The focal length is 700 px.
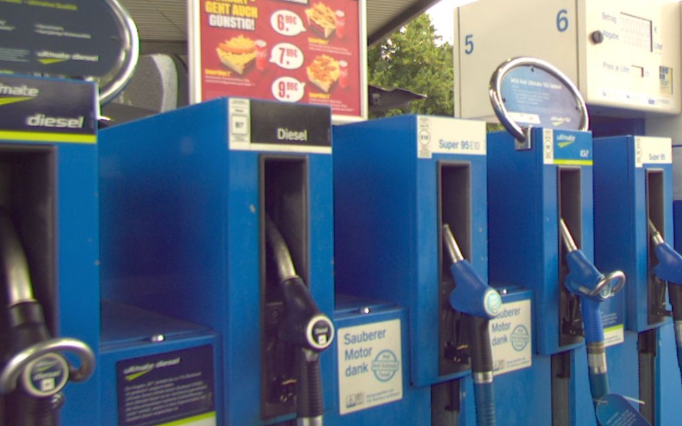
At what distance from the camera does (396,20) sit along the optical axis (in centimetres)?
155

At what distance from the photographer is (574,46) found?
1931 millimetres

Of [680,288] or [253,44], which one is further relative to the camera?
[680,288]

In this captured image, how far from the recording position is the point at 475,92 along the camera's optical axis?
6.08ft

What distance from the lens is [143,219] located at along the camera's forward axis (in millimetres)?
2276

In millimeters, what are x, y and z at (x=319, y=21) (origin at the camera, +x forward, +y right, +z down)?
(1456, -42, -380)

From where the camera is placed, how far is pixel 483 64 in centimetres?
214

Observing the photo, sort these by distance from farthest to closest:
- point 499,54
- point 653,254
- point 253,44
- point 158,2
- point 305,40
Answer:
point 653,254 > point 499,54 > point 253,44 > point 305,40 > point 158,2

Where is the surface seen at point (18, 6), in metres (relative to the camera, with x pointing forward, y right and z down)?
(8.27, -3.57, -2.22)

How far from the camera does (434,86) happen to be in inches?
60.6

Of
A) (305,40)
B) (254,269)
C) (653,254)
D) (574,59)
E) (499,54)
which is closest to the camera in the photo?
(305,40)

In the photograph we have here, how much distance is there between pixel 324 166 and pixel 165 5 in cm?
38

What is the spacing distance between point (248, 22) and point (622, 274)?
13.3m

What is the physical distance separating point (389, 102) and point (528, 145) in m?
0.34

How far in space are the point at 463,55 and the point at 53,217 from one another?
4.42 feet

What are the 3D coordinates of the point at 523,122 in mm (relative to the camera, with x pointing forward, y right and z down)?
(1641, 439, -210)

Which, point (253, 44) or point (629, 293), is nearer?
point (253, 44)

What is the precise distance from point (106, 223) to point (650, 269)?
14.6 metres

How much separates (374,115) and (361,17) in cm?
22

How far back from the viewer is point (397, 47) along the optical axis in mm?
1595

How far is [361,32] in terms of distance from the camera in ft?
5.07

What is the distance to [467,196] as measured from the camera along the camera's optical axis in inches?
71.3

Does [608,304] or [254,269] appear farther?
[608,304]
